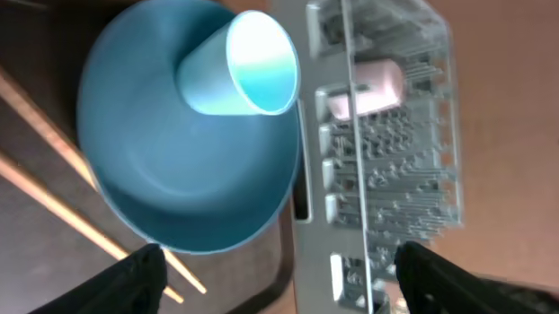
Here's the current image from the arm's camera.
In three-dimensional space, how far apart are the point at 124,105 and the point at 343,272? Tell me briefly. Looks like 28.7 centimeters.
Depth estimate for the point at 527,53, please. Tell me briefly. Roughly 63.9 centimeters from the viewpoint.
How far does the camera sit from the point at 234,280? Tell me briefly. Looks like 30.0 centimeters.
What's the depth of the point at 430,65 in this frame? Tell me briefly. Estimated at 65.7 centimeters.
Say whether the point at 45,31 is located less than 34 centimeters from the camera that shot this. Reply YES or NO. YES
